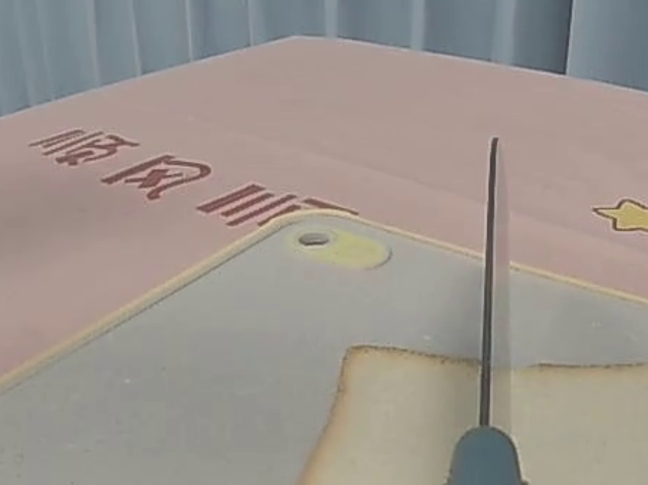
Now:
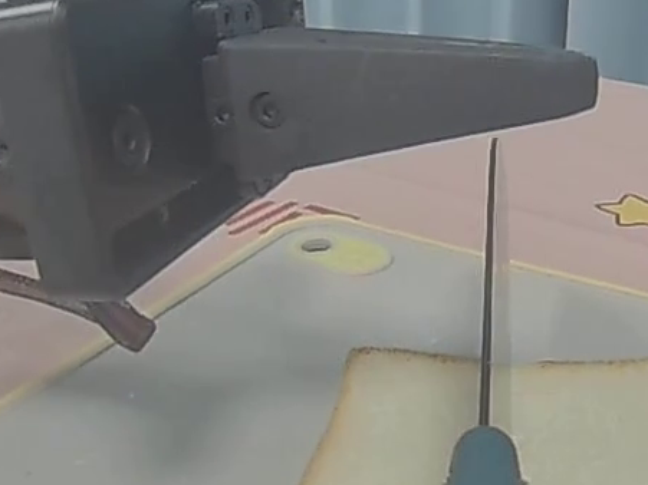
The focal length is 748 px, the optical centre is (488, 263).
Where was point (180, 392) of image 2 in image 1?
[176, 382]
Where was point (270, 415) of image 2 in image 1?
[264, 406]
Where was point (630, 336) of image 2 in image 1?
[623, 340]
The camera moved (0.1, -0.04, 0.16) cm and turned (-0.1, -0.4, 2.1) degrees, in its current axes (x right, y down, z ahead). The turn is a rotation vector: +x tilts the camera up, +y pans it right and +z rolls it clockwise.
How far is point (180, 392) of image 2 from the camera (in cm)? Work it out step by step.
Match in image 1: (176, 382)
Lens distortion: too large to triangulate
Depth ≈ 21.7 cm
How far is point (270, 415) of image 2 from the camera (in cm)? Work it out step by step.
Match in image 1: (264, 406)
Lens distortion: too large to triangulate
Depth ≈ 20.8 cm
